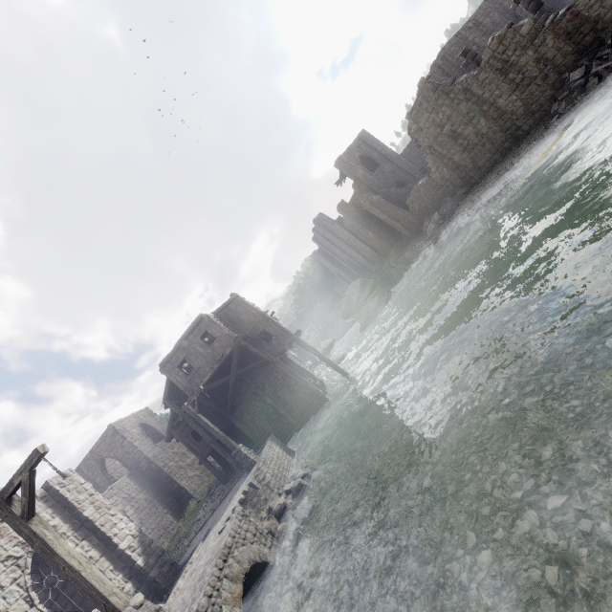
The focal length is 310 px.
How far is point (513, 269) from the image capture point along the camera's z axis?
1009cm

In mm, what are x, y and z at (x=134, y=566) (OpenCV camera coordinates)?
(-6845, 10392, 12203)

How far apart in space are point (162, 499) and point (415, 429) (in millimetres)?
28425

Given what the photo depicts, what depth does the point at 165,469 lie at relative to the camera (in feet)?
94.2

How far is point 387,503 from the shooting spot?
676cm

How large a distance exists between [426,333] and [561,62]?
14.4 meters

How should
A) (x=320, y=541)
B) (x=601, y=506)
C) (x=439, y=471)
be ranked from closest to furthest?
(x=601, y=506), (x=439, y=471), (x=320, y=541)

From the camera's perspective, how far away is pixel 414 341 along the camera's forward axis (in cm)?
1391

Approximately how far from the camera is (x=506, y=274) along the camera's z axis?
10305 mm

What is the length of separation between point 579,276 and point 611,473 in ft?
15.8

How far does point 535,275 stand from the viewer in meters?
8.48

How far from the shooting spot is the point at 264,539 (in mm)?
9492

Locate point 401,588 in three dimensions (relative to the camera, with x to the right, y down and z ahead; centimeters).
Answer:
(150, 444, 481)

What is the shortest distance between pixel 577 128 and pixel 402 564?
16998mm

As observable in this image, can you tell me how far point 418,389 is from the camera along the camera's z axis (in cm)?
969

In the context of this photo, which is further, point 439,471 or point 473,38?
point 473,38

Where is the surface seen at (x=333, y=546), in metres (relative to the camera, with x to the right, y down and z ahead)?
(0.65, 5.74, 7.30)

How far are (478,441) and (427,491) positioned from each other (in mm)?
1396

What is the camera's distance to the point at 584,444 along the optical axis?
4.09 m

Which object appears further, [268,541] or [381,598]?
[268,541]

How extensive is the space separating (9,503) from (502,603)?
8.85 meters

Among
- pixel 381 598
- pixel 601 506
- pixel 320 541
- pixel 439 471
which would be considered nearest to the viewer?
pixel 601 506

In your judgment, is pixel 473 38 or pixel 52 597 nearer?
pixel 52 597
